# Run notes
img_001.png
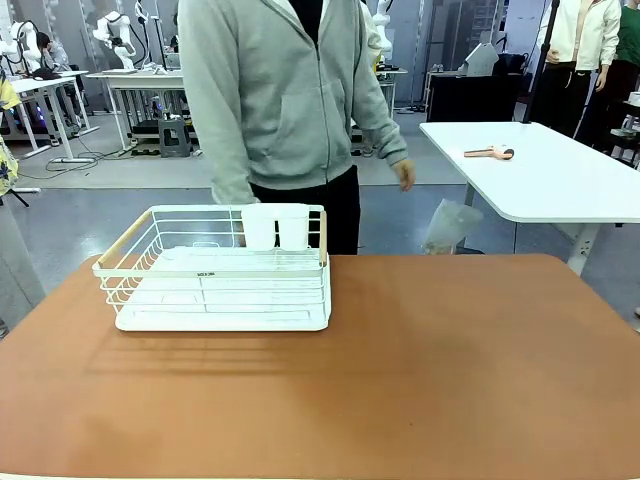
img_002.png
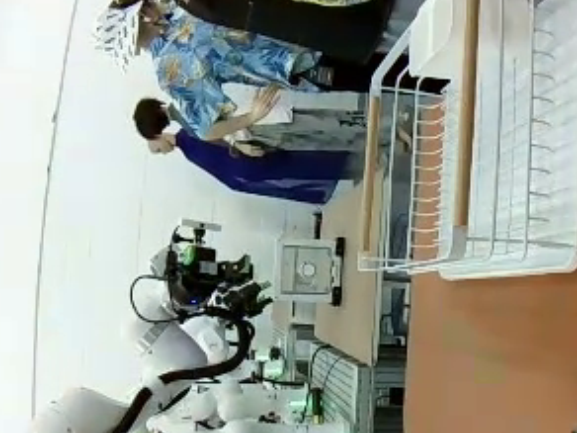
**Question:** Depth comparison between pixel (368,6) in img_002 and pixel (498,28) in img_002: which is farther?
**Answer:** Pixel (368,6) in img_002.

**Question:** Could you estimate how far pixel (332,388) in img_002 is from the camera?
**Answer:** The depth is 2.44 metres.

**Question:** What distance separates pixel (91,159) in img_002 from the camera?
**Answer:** Roughly 4.84 metres.

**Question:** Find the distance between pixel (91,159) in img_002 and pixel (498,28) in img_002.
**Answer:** Around 4.41 metres, point to point.

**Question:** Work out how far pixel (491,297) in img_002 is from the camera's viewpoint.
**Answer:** Estimated at 0.90 metres.

